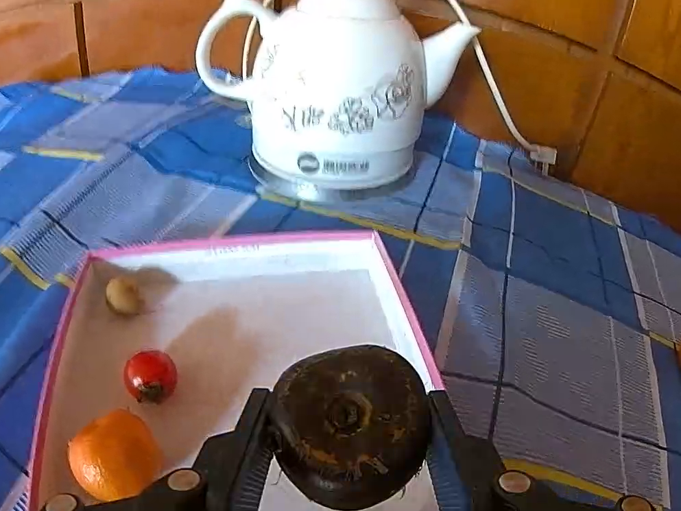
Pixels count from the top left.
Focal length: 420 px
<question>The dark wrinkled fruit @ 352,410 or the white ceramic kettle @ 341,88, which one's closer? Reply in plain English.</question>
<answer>It's the dark wrinkled fruit.</answer>
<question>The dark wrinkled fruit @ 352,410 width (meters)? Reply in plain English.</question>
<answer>Roughly 0.038 m.</answer>
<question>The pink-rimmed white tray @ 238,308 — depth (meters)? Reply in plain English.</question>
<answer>0.246 m from the camera.</answer>
